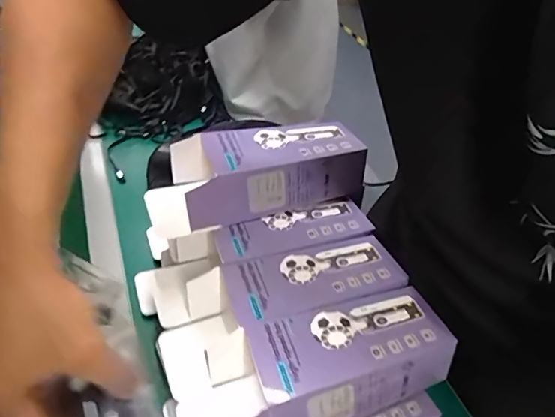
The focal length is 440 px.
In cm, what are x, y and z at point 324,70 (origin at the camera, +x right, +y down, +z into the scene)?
(9.6, -28.2, 90.7)

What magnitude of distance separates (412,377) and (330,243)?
0.166 m

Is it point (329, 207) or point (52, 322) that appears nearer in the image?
point (52, 322)

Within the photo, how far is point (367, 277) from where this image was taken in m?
0.481

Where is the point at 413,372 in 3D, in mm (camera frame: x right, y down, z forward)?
(131, 157, 424)

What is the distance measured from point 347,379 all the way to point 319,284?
0.340 feet

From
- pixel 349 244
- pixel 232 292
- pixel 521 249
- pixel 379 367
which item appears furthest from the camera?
pixel 349 244

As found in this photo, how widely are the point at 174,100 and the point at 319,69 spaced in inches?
11.69

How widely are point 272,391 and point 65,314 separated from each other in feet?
0.642

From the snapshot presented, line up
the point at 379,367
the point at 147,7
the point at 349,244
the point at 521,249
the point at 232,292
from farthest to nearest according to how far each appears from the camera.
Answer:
the point at 349,244
the point at 232,292
the point at 379,367
the point at 147,7
the point at 521,249

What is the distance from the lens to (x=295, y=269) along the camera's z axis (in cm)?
48.4

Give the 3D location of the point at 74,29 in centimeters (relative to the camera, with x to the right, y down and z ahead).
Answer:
(-13.7, -12.0, 29.7)

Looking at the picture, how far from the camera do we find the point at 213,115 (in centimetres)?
90.3

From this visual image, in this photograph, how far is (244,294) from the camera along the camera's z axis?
1.495ft

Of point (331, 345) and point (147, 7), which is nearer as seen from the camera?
point (147, 7)

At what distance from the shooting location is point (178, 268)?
1.771ft

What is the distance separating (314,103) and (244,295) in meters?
0.580

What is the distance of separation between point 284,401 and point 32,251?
0.242m

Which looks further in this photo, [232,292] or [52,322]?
[232,292]

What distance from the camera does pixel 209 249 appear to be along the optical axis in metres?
0.551

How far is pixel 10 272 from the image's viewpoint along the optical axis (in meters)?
0.264

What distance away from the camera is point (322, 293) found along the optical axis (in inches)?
18.24

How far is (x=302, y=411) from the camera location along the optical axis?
0.401 metres
